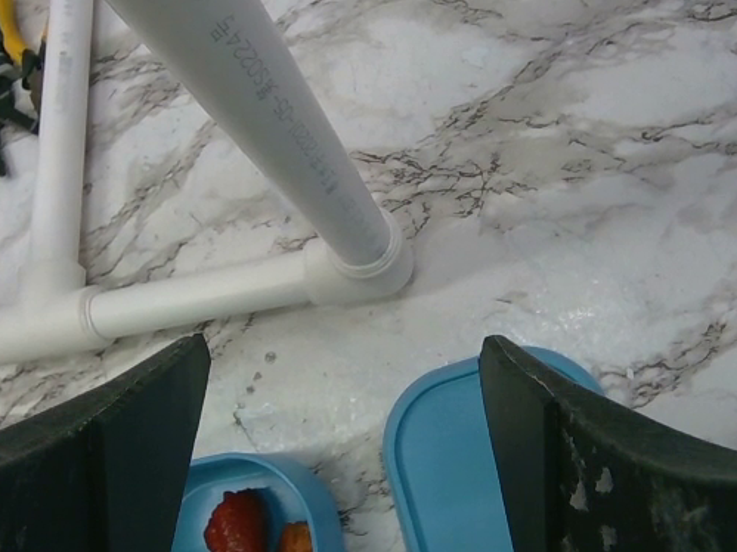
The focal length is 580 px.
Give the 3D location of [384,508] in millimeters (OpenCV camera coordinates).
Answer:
(7, 106, 263)

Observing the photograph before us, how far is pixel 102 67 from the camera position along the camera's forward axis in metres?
0.378

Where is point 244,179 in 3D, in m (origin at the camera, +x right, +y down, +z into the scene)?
(-0.070, -0.055, 0.328)

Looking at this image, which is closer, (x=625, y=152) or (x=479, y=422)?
(x=479, y=422)

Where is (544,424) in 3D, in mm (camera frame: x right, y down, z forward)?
(29, 24, 95)

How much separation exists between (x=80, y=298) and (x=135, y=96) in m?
0.143

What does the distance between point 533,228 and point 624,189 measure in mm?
45

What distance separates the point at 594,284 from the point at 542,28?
0.142 m

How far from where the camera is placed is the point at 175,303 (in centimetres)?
28.9

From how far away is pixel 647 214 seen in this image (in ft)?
0.881

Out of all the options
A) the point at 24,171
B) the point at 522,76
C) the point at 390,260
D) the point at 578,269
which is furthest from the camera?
the point at 24,171

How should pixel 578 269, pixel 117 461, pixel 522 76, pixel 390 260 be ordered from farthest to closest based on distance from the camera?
pixel 522 76
pixel 578 269
pixel 390 260
pixel 117 461

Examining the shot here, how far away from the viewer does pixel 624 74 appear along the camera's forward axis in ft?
0.949

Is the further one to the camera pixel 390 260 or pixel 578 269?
pixel 578 269

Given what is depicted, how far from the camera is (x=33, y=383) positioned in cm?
32.7

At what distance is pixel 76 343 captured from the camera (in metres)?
0.298

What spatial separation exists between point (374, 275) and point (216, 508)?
127 mm

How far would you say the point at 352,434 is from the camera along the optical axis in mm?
275

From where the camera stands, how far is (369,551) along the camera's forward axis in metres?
0.260

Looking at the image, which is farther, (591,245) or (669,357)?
(591,245)

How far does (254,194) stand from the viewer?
1.061 feet

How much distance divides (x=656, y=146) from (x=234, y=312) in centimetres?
22.1

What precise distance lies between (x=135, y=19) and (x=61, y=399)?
277 mm
